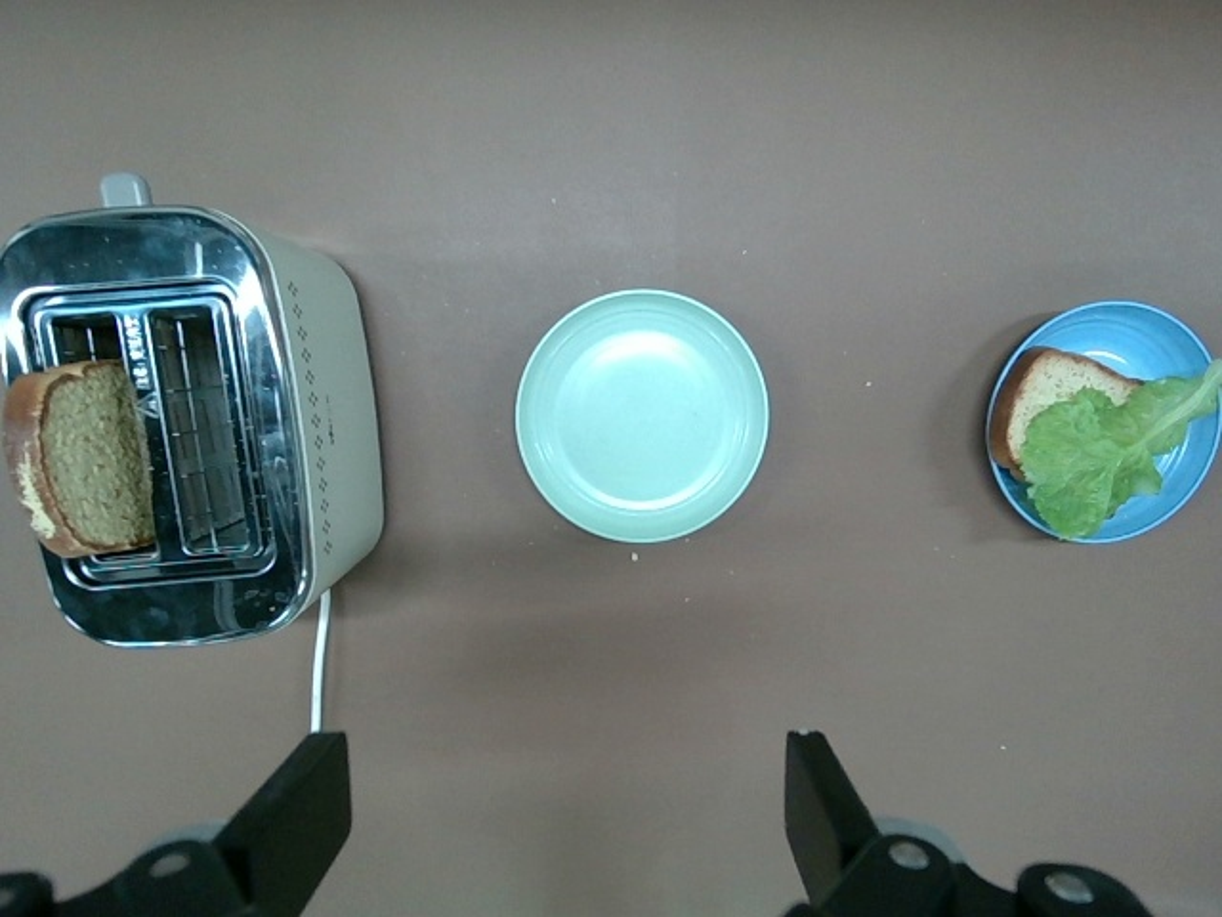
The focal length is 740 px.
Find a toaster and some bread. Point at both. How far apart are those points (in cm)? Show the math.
Toaster: at (231, 323), depth ~ 40.4 cm
Bread: at (73, 428), depth ~ 38.4 cm
Gap across the image ~ 9.4 cm
Depth gap = 40.4 - 38.4 = 2.0 cm
Distance = sqrt(gap across the image**2 + depth gap**2) = sqrt(9.4**2 + 2.0**2) = 9.6 cm
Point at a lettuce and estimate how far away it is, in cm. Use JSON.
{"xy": [1093, 447], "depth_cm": 56.9}
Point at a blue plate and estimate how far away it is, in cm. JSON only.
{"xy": [1135, 339], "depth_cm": 60.4}
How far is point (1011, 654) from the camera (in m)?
0.647
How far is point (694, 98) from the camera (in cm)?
57.1
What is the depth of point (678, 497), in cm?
60.5
